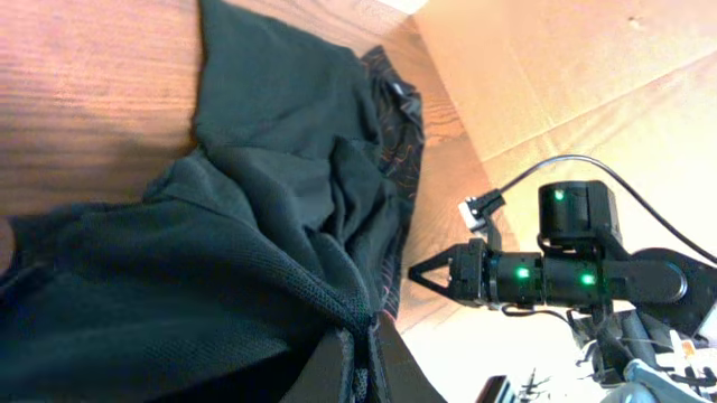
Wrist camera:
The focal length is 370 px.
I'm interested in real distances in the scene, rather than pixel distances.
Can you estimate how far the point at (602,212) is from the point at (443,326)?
Roughly 26.8 cm.

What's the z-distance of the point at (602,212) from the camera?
Roughly 34.4 cm.

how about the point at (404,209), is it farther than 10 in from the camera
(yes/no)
Yes.

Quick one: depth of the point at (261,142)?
Roughly 39.1 cm.

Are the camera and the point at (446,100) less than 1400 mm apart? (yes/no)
Yes.

